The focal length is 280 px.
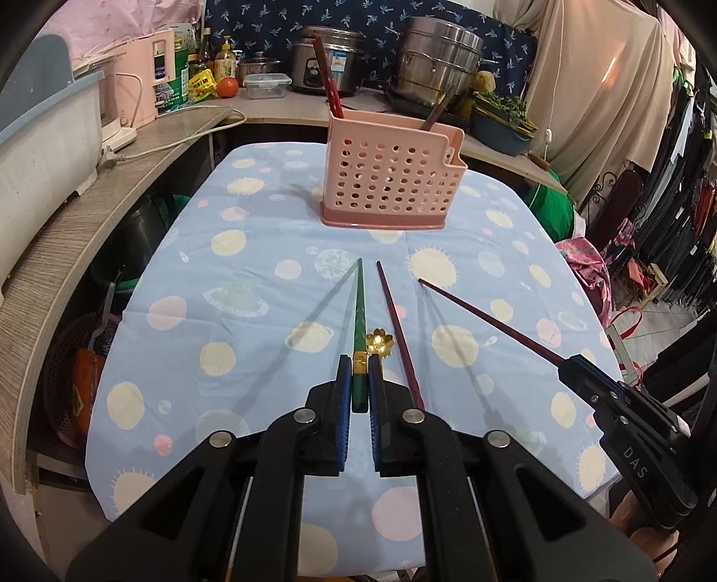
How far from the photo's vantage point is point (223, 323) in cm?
24.3

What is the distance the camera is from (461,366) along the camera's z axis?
257 millimetres

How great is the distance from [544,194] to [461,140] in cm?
78.5

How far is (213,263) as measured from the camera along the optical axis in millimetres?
287

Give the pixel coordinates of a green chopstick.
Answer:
(360, 309)

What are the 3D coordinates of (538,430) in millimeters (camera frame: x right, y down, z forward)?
(188, 147, 216)

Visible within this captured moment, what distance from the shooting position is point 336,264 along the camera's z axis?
31.7 centimetres

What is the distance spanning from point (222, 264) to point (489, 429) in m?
0.331

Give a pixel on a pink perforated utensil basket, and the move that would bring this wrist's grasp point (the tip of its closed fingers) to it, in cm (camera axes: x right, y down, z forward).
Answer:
[390,184], offset (3.9, -16.7, 19.4)

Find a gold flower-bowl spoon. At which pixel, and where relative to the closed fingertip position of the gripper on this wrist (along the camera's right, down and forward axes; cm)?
(379, 343), offset (1.9, 1.4, 12.0)

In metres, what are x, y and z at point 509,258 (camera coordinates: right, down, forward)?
(0.236, -0.051, 0.385)

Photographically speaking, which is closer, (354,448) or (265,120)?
(354,448)

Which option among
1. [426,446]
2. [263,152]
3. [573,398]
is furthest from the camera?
[263,152]

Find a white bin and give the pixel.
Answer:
[41,148]

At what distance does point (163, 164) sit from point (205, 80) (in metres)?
0.658

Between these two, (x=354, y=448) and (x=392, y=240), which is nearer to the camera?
(x=354, y=448)

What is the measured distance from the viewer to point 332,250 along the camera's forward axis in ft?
1.085

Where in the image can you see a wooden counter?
(67, 233)

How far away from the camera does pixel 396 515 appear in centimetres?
16.1

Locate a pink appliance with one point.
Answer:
[144, 81]

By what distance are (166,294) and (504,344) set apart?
0.384m

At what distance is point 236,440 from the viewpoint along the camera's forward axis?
6.1cm

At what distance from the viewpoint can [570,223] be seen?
905mm
